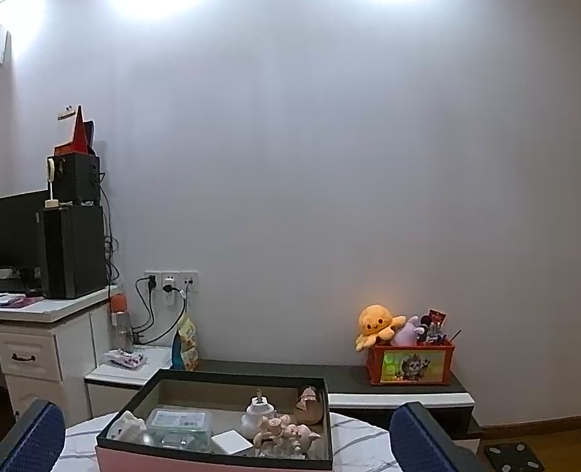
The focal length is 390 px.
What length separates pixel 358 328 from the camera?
4.681ft

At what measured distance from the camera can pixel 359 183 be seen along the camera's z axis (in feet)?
5.000

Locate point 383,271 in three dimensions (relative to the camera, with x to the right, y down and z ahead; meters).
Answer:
(0.371, 0.133, 1.527)

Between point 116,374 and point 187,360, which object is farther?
point 187,360

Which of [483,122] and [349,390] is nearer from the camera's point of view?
[349,390]

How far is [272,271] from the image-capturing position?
1.549 m

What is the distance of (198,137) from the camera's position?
1552mm

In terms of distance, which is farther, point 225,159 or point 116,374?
point 225,159

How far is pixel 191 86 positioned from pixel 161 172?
0.399 m

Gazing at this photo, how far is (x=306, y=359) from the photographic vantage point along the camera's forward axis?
5.095ft

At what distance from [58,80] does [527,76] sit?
2.232 metres

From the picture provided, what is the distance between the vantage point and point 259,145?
5.054ft

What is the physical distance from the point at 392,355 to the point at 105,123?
153.9 cm

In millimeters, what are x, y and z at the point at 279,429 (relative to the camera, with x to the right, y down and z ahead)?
(-8, 227, 423)

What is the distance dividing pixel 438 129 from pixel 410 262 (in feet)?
1.848

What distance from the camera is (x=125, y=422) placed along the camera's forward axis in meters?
0.382

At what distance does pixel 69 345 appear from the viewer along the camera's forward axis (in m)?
1.154

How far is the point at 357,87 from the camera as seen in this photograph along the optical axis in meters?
1.519

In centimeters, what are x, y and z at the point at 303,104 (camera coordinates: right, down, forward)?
(6.6, -53.7, 153.0)

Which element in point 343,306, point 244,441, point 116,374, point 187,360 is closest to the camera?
point 244,441

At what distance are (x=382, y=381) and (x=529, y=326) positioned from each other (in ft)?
2.581

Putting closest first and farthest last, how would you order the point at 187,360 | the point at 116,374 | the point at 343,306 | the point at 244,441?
the point at 244,441, the point at 116,374, the point at 187,360, the point at 343,306

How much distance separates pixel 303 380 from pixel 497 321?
4.277 ft
